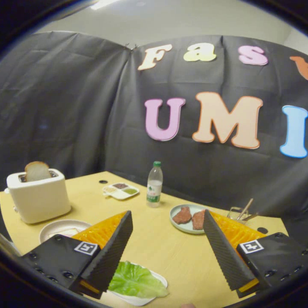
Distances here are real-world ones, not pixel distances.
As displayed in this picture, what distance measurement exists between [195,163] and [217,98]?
428 mm

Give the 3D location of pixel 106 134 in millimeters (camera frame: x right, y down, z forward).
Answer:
(-382, -176, 1076)

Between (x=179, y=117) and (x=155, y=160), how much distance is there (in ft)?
1.10

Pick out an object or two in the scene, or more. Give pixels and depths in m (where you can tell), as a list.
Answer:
- small white tray (147, 300)
- small sauce tray (120, 191): 0.668 m
- white plate (53, 229)
- white toaster (37, 200)
- yellow table (167, 252): 0.306 m
- green cap (157, 164): 0.563 m

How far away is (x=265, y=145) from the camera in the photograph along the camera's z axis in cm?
52.6

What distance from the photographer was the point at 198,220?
1.480 ft

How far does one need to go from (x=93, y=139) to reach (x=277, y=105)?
4.054ft

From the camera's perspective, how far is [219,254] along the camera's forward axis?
0.230 feet

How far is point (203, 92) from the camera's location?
2.232ft

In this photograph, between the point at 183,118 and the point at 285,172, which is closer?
the point at 285,172

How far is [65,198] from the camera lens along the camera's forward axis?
1.290ft

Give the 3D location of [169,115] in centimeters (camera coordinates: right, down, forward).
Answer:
(8.6, -26.8, 81.2)

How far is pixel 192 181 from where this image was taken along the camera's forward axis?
76.0 centimetres

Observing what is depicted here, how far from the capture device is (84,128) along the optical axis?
97.5cm

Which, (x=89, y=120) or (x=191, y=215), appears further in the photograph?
(x=89, y=120)

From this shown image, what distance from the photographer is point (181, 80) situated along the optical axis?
0.75m

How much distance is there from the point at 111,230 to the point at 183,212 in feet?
1.61

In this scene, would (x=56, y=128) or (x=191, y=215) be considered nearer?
(x=191, y=215)
